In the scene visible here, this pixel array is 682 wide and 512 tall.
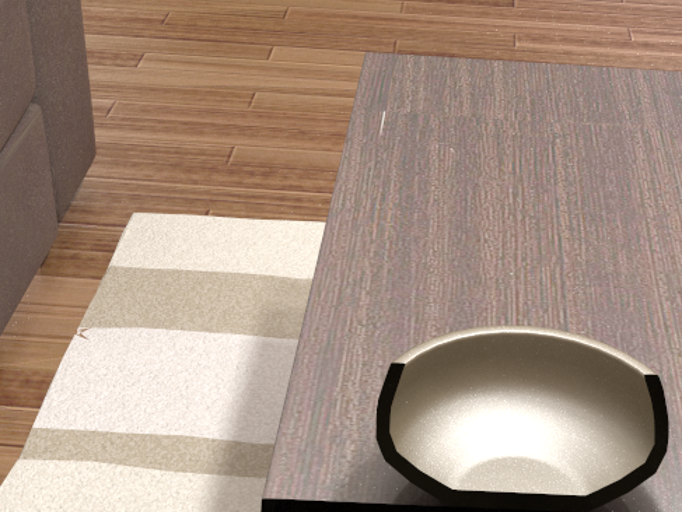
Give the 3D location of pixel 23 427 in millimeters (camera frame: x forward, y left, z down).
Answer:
(1785, 452, 245)

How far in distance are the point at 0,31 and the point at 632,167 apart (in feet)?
3.11

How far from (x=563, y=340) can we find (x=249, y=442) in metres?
0.93

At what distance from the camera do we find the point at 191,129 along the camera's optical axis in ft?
8.50

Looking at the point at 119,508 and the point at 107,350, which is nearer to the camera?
the point at 119,508

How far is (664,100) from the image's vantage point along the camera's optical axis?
4.69 feet

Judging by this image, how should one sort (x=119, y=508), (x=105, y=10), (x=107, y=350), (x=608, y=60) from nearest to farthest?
1. (x=119, y=508)
2. (x=107, y=350)
3. (x=608, y=60)
4. (x=105, y=10)

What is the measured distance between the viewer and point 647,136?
1349 millimetres

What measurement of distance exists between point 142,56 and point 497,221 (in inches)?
73.4

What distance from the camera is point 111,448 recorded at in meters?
1.74

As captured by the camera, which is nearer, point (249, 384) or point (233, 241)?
point (249, 384)

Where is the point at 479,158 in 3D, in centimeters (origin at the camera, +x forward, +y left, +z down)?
(130, -15, -10)

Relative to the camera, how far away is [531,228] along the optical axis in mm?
1180

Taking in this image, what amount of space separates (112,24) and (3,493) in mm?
1650

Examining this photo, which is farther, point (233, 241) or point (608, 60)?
point (608, 60)

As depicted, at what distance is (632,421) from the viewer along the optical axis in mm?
875

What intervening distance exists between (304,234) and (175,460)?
627 millimetres

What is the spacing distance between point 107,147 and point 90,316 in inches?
23.4

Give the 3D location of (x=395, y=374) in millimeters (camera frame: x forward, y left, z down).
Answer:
(877, -39, 84)

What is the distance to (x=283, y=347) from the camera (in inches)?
76.4

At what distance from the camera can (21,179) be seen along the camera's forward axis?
6.30 feet

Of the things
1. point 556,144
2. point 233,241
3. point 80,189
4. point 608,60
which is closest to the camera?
point 556,144

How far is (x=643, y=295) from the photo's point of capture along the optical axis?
3.56 ft
